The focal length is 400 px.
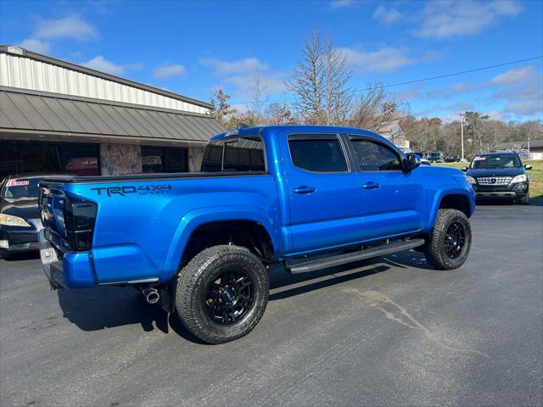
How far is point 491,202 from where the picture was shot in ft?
49.3

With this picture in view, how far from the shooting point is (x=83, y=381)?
3043 millimetres

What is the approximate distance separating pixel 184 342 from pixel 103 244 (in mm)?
1235

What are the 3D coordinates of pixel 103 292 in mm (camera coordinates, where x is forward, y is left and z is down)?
(5199, 2159, 1142)

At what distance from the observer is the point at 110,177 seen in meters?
3.13

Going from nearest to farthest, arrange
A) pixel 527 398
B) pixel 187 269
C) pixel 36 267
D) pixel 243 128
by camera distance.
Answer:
pixel 527 398 → pixel 187 269 → pixel 243 128 → pixel 36 267

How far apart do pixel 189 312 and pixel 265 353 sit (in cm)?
73

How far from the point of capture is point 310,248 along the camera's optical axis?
4.23m

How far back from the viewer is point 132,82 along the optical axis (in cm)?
1366

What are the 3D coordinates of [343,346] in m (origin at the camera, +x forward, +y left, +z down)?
(3.49, -0.62, 1.24)

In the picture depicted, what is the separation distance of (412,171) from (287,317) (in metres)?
2.56

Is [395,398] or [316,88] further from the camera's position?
[316,88]

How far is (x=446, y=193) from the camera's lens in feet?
18.2

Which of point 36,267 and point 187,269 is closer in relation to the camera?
point 187,269

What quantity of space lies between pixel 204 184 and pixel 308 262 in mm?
1445

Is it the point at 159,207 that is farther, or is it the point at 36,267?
the point at 36,267

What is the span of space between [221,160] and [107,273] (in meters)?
2.29

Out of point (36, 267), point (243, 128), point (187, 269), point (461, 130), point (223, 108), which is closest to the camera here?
point (187, 269)

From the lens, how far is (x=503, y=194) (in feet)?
43.7

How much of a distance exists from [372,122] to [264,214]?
18.4 metres

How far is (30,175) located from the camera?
28.4 ft

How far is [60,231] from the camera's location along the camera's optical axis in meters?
3.27

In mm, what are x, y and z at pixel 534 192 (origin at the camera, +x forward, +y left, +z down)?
(16984, -11050, -482)
